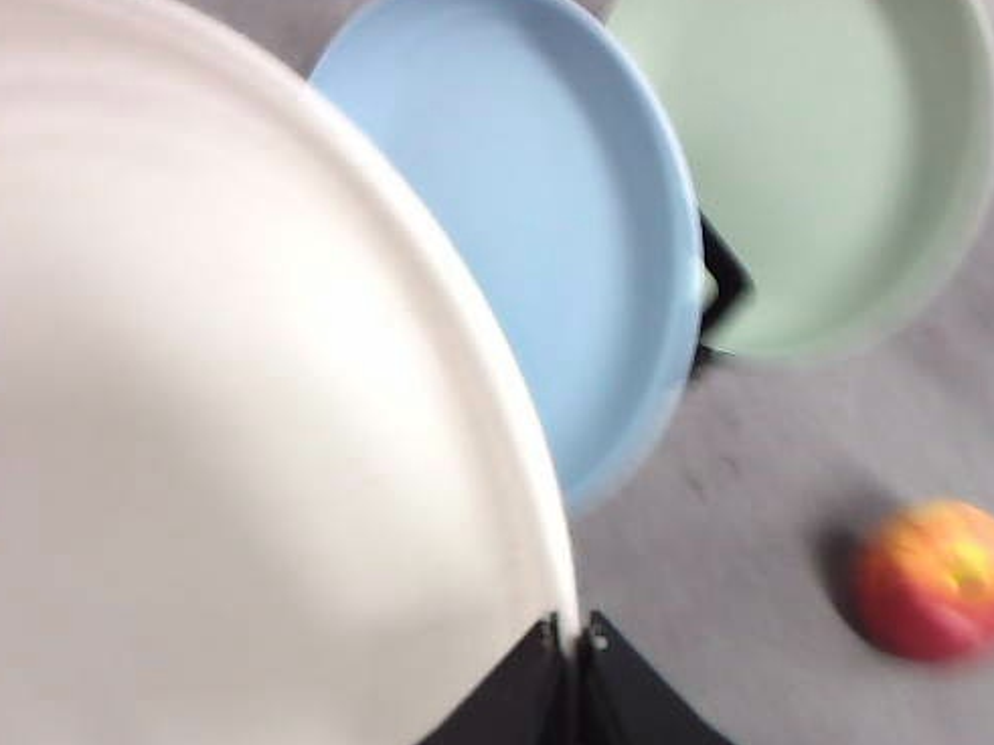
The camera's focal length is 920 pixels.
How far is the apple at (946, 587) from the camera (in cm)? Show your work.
Real size ≈ 7.0 cm
Endpoints: (946, 501), (946, 660)
Size in pixels = 660 − 501 = 159 px
Depth = focal length × real size / size in pixels = 920 × 7.0 / 159 = 40.5 cm
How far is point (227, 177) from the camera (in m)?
0.15
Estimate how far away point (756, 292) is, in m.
0.45
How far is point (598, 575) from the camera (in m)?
0.42
